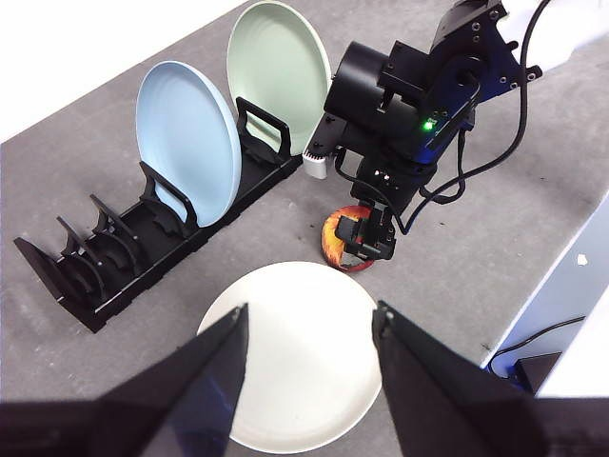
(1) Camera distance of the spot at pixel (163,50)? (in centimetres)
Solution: Depth: 84.6cm.
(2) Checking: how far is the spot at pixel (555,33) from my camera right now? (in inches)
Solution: I'd estimate 11.3in.
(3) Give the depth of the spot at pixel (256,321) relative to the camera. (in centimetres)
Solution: The camera is 48.6cm from the spot at pixel (256,321).
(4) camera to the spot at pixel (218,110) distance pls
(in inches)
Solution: I'd estimate 19.3in.
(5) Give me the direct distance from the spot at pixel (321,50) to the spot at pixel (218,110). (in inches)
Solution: I'd say 5.6in.
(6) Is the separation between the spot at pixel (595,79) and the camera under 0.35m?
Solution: No
